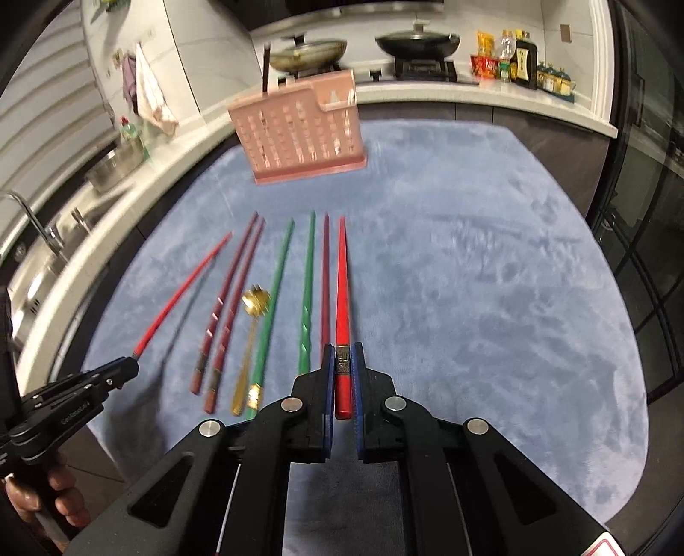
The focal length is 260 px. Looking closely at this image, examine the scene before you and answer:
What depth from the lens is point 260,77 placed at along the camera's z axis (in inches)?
37.97

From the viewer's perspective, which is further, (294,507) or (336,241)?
(336,241)

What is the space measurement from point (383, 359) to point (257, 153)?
13.64 inches

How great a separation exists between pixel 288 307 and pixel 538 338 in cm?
21.7

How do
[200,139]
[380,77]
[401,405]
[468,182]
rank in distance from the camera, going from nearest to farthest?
[401,405]
[468,182]
[200,139]
[380,77]

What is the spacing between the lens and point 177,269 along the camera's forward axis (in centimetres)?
30.5

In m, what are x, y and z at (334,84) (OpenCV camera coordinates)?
(-0.015, -0.301, 0.307)

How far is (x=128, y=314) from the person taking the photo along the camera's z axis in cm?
27.5

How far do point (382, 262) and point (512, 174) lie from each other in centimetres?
26.5

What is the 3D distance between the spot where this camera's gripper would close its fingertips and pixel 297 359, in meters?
0.08

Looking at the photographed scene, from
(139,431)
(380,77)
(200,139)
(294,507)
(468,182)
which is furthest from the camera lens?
(380,77)

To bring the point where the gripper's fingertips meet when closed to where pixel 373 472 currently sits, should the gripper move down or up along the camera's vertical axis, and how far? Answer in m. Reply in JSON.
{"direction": "down", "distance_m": 0.082}

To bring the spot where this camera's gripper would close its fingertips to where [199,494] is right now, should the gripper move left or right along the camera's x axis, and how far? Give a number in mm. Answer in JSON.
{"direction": "left", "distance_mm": 34}

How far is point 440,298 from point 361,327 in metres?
0.07

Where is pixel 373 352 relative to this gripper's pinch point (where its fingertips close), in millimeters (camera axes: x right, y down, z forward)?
(21, 12, 64)

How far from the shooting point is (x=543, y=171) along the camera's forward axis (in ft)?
1.01

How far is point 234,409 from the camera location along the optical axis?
17.9 centimetres

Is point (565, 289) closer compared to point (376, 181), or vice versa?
point (565, 289)

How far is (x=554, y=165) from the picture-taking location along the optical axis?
24.06 inches

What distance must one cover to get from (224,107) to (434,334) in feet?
3.48

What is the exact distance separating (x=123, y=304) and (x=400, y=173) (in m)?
0.45

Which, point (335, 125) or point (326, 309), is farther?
point (335, 125)

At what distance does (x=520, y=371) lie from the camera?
0.16 metres

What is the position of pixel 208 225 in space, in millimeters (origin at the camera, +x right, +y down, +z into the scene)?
(-204, -94, 355)

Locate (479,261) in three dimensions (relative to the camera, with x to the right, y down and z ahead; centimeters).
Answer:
(12.7, -2.5, 22.5)

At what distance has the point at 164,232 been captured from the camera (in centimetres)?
38.2

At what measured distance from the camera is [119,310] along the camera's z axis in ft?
0.93
